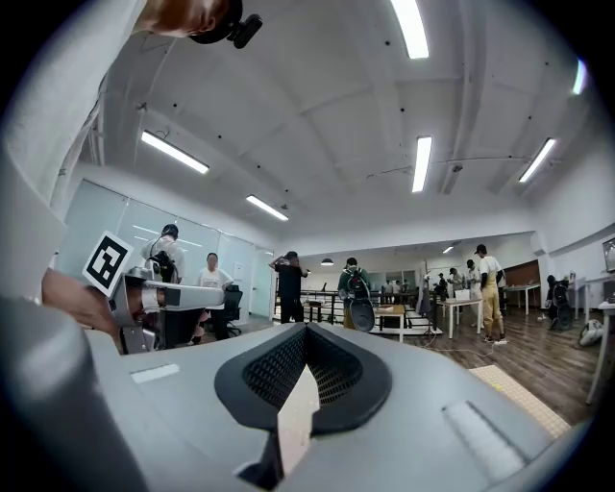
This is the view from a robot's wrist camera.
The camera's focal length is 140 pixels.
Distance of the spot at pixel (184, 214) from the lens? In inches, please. approx. 96.9 inches
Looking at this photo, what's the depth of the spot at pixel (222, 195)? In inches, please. approx. 127.7 inches
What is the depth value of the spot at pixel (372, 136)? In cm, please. approx. 206.3 centimetres
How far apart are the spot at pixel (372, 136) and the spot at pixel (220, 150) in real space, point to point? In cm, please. approx. 281.0 centimetres
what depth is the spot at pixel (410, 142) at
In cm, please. approx. 191.0 centimetres
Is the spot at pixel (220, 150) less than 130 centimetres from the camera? nope
